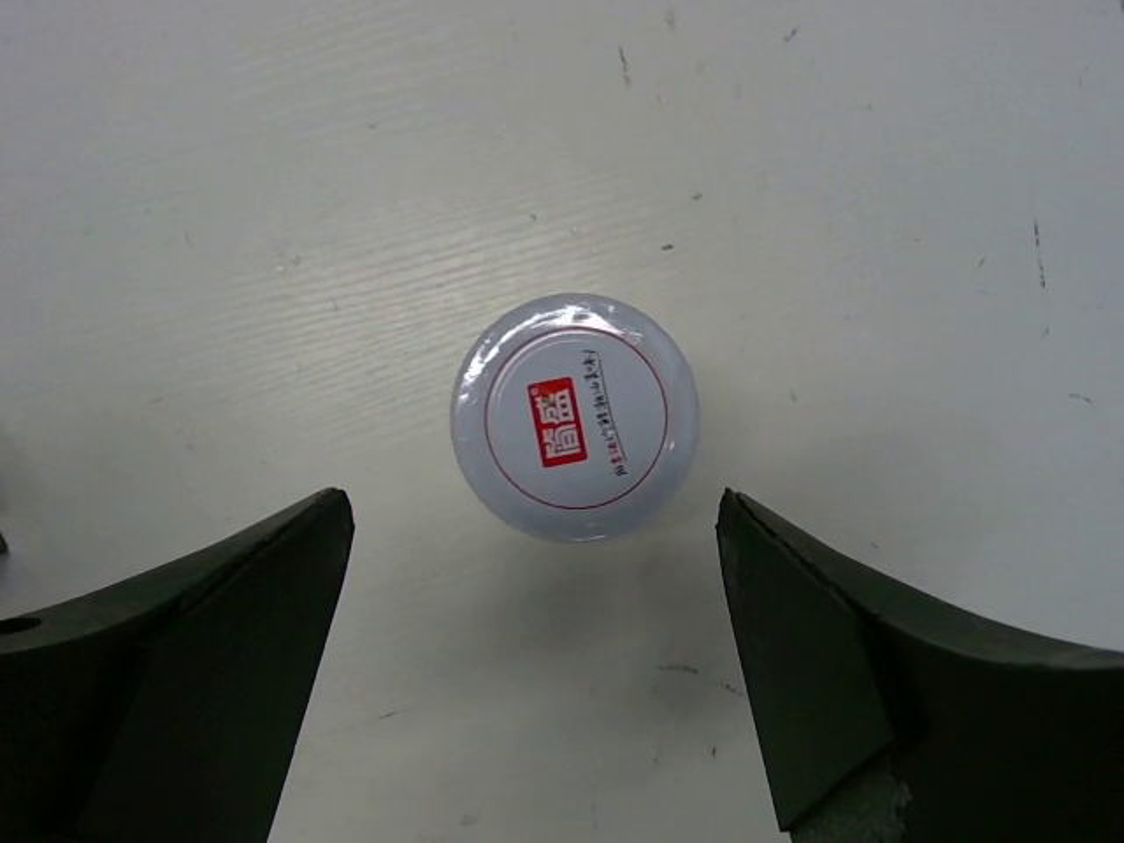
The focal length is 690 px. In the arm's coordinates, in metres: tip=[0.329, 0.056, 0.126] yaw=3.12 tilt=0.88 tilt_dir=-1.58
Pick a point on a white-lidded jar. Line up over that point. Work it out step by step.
White-lidded jar: at (575, 399)
Spot straight below the gripper: (537, 500)
Error right in the picture: about 0.008 m
Error up in the picture: about 0.024 m
Picture right, in the arm's axes = (cos(yaw), sin(yaw)) = (cos(3.12), sin(3.12)) = (-1.000, 0.022)
Picture up, in the arm's axes = (-sin(yaw), cos(yaw)) = (-0.022, -1.000)
Move = error right * picture right + error up * picture up = 0.008 * (-1.000, 0.022) + 0.024 * (-0.022, -1.000) = (-0.009, -0.024) m
New position = tip + move = (0.329, 0.056) + (-0.009, -0.024) = (0.320, 0.032) m
Distance to move = sqrt((-0.009)^2 + (-0.024)^2) = 0.026 m
Lined up to begin with (within 0.02 m)? 0.026 >= 0.02, so no
